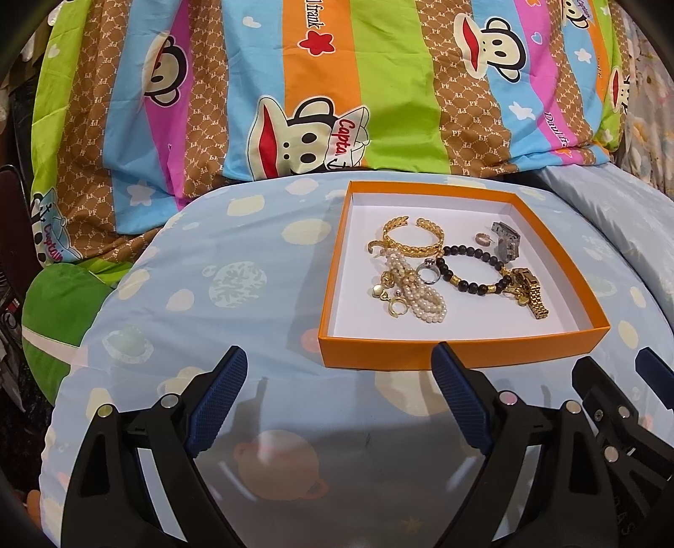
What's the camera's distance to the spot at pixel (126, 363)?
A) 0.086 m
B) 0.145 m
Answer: B
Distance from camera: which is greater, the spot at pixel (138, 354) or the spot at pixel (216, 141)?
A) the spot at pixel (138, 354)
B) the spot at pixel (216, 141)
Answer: B
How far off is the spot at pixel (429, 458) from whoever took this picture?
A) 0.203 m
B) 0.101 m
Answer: B
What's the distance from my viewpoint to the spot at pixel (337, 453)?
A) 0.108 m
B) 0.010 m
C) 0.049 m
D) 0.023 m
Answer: A
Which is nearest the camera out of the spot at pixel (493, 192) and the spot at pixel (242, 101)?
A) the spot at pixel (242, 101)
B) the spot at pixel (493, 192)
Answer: B
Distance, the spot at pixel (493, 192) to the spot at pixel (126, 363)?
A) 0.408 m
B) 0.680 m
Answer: A
